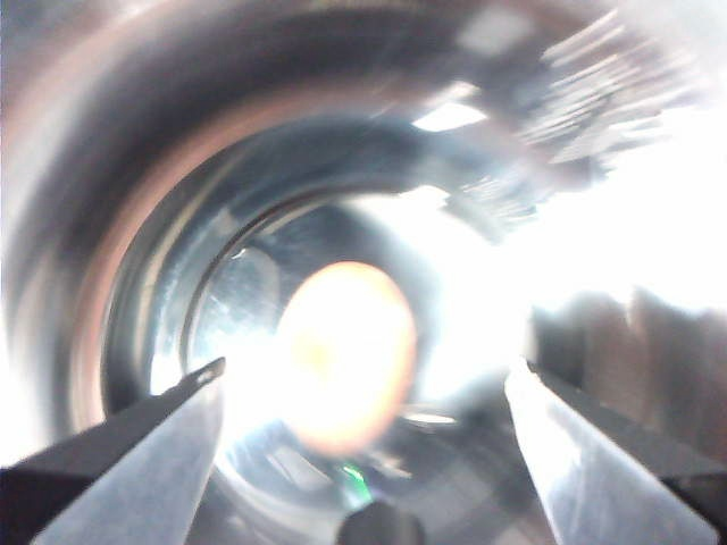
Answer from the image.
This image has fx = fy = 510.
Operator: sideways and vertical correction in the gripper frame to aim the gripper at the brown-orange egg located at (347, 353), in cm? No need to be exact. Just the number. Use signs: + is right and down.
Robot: [-1, 4]
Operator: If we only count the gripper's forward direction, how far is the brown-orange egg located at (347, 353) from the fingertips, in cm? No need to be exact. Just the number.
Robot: 7
